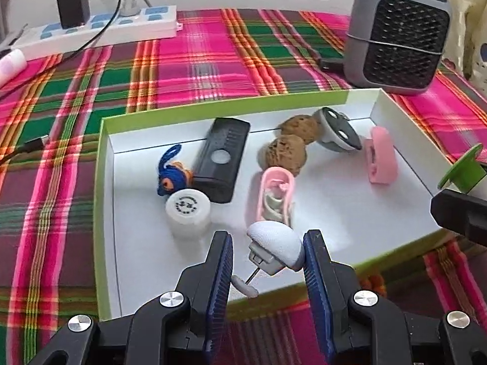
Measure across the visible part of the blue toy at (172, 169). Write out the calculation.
Physical size ≈ 2.1 cm
Edge pixels: (157, 169), (189, 171)
Apparent size = sqrt((189 - 157)^2 + (171 - 169)^2) = 32 px
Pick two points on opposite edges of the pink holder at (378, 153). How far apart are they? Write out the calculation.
Physical size ≈ 2.4 cm
Edge pixels: (365, 158), (396, 153)
Apparent size = sqrt((396 - 365)^2 + (158 - 153)^2) = 31 px
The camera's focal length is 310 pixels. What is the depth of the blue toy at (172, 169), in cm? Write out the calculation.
Depth = focal length * physical size / apparent size = 310 * 2.1 / 32 = 20.3 cm
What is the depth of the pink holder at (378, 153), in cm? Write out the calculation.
Depth = focal length * physical size / apparent size = 310 * 2.4 / 31 = 24.0 cm
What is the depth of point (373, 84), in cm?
31.6
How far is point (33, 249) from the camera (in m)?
0.15
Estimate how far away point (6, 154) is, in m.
0.20
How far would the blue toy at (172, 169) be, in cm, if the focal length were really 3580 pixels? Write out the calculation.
Depth = focal length * physical size / apparent size = 3580 * 2.1 / 32 = 234.9 cm
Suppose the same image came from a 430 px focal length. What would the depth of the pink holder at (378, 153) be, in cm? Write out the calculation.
Depth = focal length * physical size / apparent size = 430 * 2.4 / 31 = 33.3 cm
